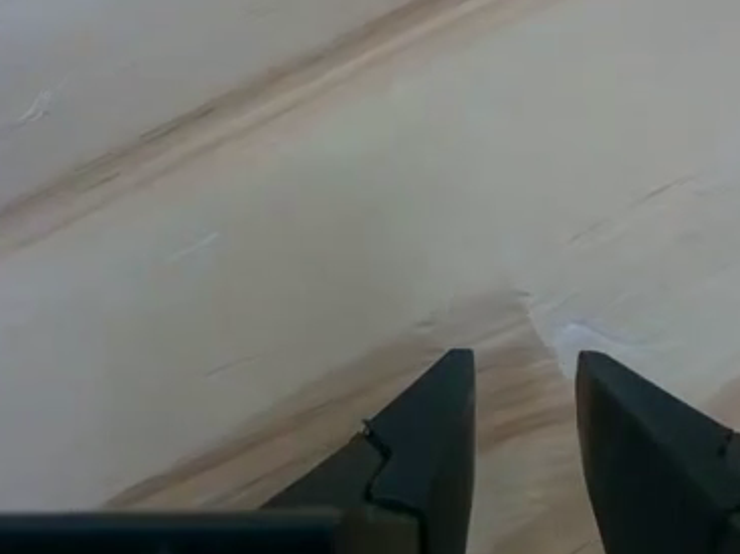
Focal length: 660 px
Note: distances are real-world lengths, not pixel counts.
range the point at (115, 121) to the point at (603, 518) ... 10.9cm
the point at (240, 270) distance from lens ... 12.5cm
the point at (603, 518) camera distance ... 8.8cm
